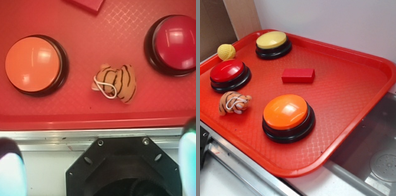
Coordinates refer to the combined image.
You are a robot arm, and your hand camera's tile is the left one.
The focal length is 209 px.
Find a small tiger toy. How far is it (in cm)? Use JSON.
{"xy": [114, 82], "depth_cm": 26.5}
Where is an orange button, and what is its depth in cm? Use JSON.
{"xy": [34, 65], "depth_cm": 26.5}
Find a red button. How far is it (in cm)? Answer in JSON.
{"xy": [176, 45], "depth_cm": 26.7}
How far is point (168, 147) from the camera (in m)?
0.290
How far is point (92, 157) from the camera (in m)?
0.281
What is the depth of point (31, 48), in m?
0.265
